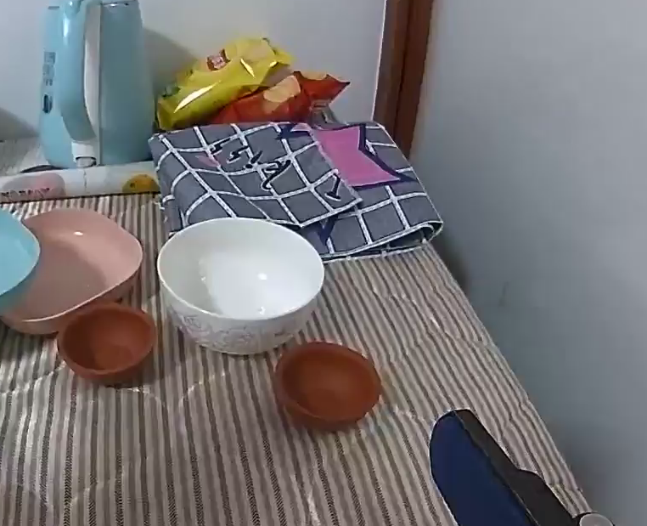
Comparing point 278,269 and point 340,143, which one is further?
point 340,143

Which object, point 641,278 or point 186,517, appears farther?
point 641,278

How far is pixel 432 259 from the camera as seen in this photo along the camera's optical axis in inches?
20.81

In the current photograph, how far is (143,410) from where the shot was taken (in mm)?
328

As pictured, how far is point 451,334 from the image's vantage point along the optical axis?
17.55 inches

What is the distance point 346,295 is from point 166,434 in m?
0.205

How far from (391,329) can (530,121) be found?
0.960 ft

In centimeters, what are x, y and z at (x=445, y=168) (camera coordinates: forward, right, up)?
(72.1, 17.6, 13.1)

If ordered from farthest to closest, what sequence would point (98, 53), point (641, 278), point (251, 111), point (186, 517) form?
1. point (251, 111)
2. point (98, 53)
3. point (641, 278)
4. point (186, 517)

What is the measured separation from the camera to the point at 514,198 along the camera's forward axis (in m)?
0.583

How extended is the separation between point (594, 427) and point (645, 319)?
128mm

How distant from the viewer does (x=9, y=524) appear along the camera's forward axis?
23.8 cm

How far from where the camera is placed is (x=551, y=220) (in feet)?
1.733

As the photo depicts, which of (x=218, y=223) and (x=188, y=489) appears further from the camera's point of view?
(x=218, y=223)

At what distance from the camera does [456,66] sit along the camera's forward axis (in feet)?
2.144

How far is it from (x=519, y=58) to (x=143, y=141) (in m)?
0.448

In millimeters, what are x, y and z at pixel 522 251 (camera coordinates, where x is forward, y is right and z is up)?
(579, 234, 13)

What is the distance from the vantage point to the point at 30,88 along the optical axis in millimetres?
607

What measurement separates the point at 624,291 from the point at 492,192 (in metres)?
0.232

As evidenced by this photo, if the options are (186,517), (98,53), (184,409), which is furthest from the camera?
(98,53)

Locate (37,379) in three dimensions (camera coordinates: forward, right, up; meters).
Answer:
(0.328, -0.202, -0.086)

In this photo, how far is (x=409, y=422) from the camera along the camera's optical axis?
35.9cm

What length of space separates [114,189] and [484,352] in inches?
15.93
